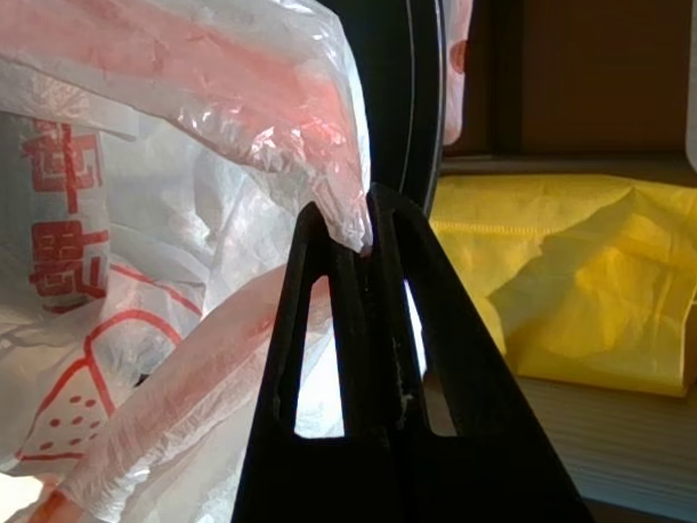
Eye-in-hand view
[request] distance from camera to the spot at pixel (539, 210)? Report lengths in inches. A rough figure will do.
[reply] 32 inches, roughly.
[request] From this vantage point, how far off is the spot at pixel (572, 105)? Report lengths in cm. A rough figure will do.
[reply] It's 109 centimeters away.
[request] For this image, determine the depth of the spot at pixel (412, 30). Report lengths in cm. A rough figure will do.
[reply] About 36 centimeters from the camera.
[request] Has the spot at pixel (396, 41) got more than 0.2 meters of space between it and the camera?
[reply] yes
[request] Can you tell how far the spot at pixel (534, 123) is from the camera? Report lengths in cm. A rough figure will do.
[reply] It's 112 centimeters away.
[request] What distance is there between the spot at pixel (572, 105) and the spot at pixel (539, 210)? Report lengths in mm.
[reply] It comes to 335 millimeters.
